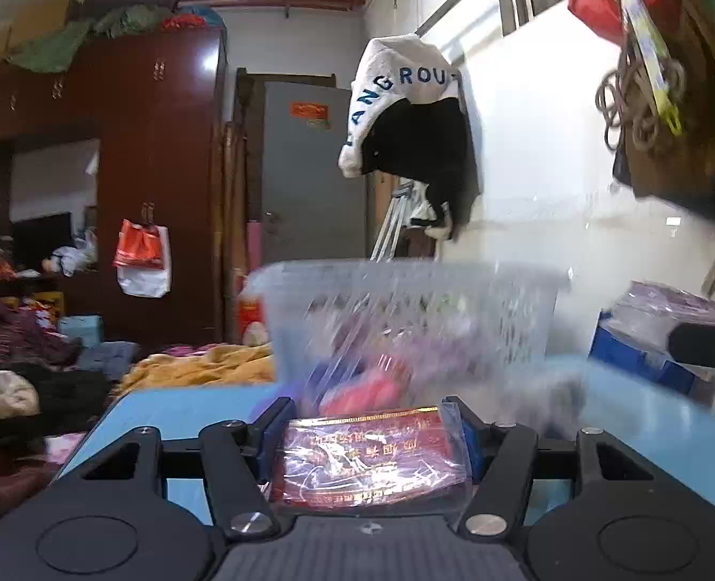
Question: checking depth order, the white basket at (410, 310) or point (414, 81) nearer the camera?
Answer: the white basket at (410, 310)

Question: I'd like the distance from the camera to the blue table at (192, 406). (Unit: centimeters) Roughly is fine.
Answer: 36 centimeters

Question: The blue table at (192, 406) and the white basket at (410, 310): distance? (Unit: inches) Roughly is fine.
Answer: 9 inches

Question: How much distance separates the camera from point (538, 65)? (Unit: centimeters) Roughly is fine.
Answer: 98 centimeters

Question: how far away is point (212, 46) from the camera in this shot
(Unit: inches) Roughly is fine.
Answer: 83 inches

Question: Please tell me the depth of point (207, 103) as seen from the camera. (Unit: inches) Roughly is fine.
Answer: 86 inches

